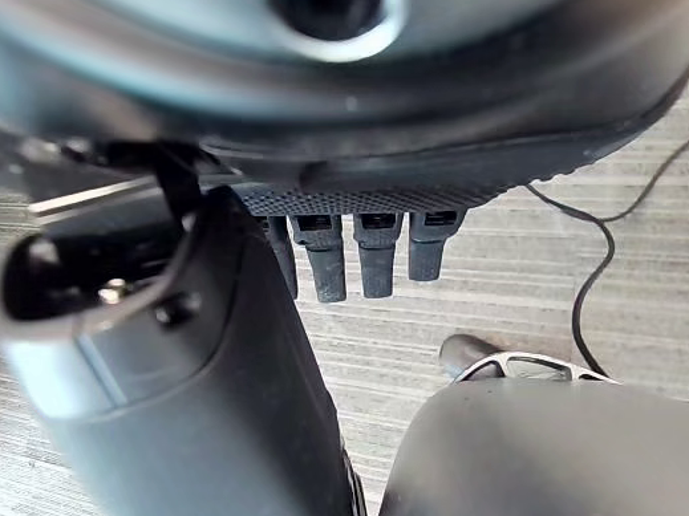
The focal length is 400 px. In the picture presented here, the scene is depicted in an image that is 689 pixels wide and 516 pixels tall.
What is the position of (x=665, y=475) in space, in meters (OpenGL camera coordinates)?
(0.081, -0.055, -0.097)

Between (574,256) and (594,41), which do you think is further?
(574,256)

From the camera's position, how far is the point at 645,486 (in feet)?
0.306

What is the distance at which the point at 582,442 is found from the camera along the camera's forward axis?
103mm

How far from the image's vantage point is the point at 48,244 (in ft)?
0.194

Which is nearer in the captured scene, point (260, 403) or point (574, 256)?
point (260, 403)

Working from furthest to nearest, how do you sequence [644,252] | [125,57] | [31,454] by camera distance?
[31,454], [644,252], [125,57]

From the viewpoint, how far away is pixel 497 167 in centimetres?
6.5

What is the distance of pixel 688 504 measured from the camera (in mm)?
87

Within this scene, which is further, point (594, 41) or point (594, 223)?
point (594, 223)

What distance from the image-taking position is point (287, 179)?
0.223 feet

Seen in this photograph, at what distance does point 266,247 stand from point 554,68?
1.96 inches

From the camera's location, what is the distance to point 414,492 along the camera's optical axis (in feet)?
0.270

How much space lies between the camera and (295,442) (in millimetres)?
68

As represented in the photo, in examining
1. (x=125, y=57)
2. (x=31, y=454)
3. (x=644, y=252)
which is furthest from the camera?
(x=31, y=454)

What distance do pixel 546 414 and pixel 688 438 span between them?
0.060 m

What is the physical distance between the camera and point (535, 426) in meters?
0.088

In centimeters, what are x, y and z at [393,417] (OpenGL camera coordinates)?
(7.9, -25.4, -63.9)

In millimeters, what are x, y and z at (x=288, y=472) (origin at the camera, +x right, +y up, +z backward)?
(-9, -35, -67)

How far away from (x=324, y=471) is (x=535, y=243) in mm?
578

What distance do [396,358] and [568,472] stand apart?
0.558 m

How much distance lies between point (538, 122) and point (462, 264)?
1.882 ft

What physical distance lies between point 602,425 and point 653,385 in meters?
0.547
